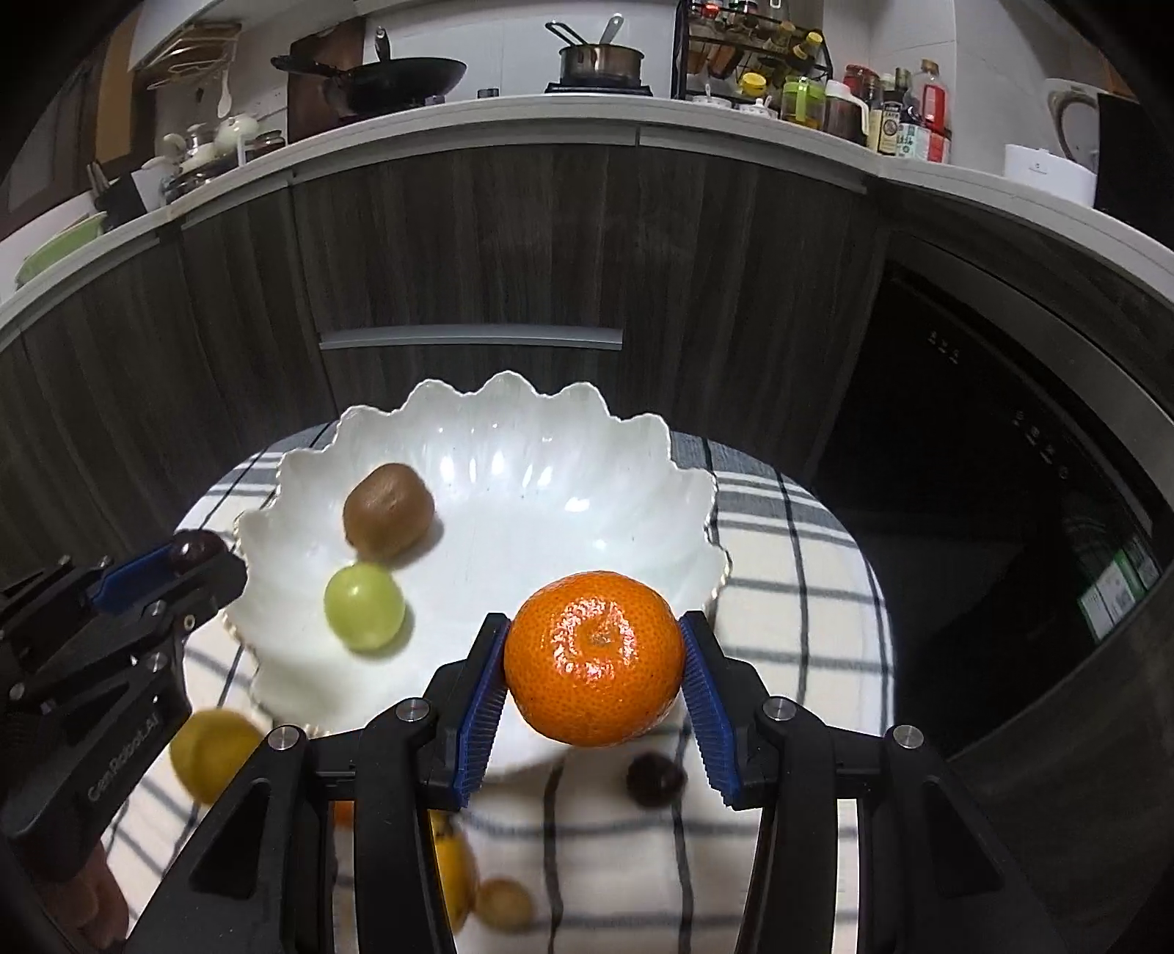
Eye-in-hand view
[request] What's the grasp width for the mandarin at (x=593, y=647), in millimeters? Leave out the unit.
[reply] 42
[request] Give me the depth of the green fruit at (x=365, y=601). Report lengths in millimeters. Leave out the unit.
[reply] 216
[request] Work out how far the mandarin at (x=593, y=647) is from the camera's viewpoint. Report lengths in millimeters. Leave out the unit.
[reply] 97
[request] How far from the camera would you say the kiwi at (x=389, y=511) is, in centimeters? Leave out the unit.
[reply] 25.8
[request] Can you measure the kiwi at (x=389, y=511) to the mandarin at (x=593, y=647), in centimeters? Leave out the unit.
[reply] 20.6
